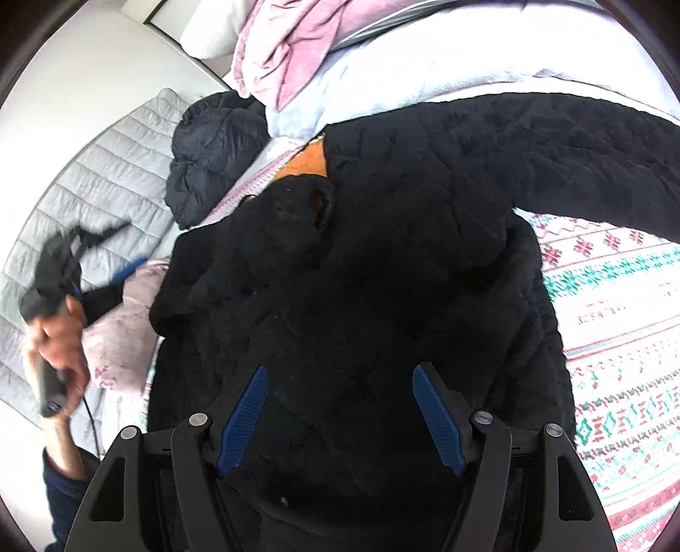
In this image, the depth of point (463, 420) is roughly 0.07 m.
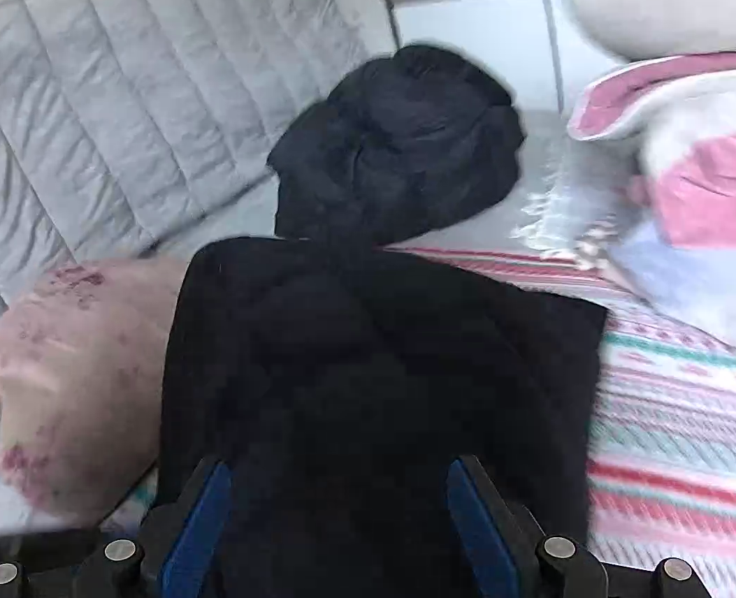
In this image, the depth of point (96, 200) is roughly 0.64 m.
